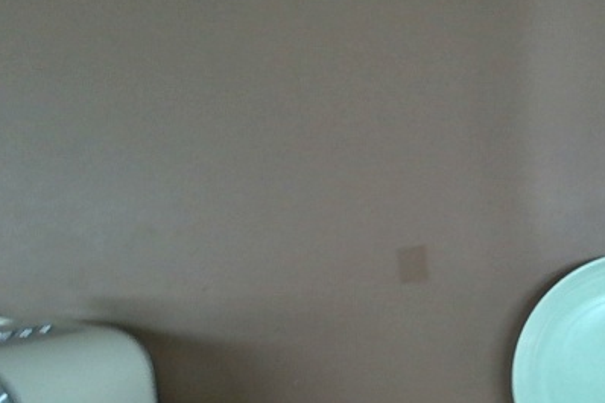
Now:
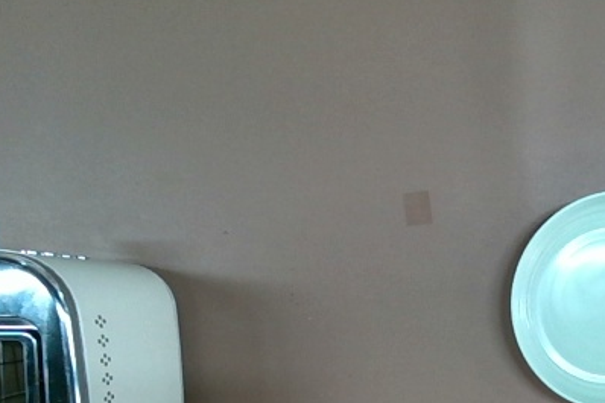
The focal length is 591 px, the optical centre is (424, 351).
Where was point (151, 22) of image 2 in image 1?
[122, 59]
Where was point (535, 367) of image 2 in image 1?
out of view
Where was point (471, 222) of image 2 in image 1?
[472, 281]
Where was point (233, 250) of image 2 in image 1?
[214, 308]
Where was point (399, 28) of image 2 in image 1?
[394, 65]
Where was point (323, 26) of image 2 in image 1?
[310, 63]
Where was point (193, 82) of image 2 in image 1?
[169, 126]
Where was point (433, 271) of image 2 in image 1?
[430, 333]
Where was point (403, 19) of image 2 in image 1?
[399, 55]
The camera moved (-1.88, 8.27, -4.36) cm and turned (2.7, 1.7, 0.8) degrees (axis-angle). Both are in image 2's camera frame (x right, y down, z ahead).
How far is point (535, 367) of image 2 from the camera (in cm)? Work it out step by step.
Same point in image 1: out of view, so can't triangulate
Depth ~ 53.4 cm
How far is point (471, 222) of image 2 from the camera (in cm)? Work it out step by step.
Same point in image 1: (472, 281)
Lens distortion: small
Corrected for the turn = (472, 281) rotated by (-2.7, -1.7, -0.8) degrees = (453, 309)
Disparity in y = 309 - 222 = 87 px
Pixels from centre = 309 - 351 = -42 px
Depth = (focal length * move down - pixels from centre * move ahead) / disparity = (591 * 8.27 - (-42) * (-4.36)) / 87 = (4887.57 - 183.12) / 87 = 4704.45 / 87 = 54.1 cm
